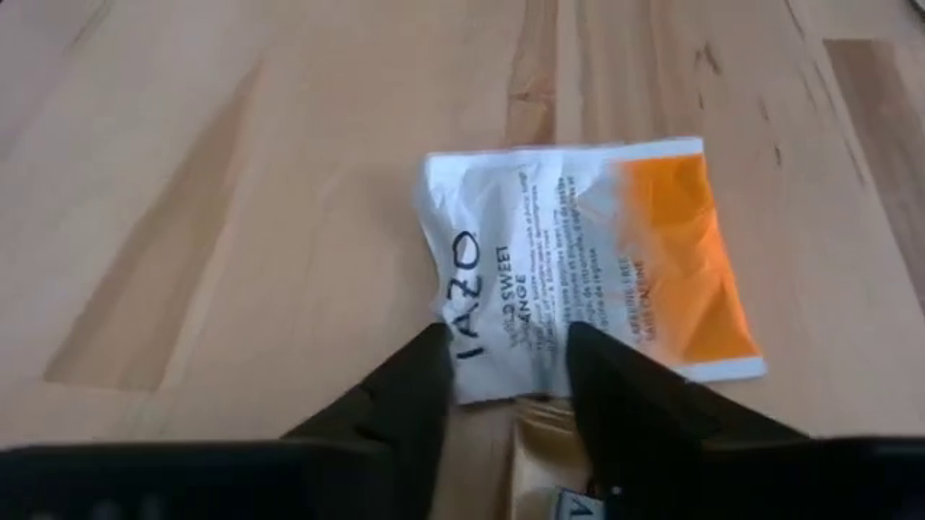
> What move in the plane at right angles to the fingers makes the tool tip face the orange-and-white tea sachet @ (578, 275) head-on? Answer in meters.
0.011 m to the right / 0.021 m up.
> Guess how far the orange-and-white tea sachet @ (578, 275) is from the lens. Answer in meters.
0.092 m.
